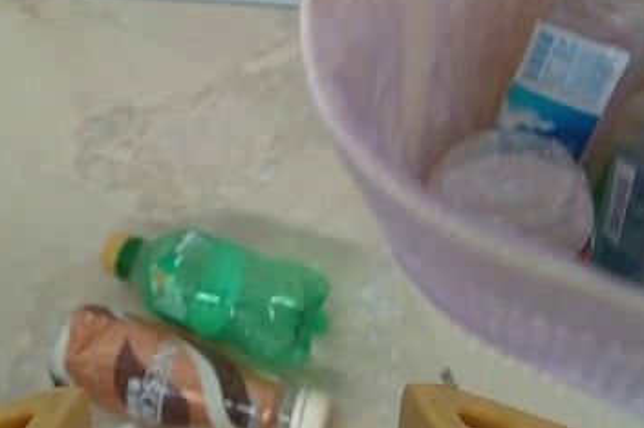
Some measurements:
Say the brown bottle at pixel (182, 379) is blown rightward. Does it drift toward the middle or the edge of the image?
The middle.
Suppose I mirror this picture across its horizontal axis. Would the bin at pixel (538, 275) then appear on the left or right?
Right.
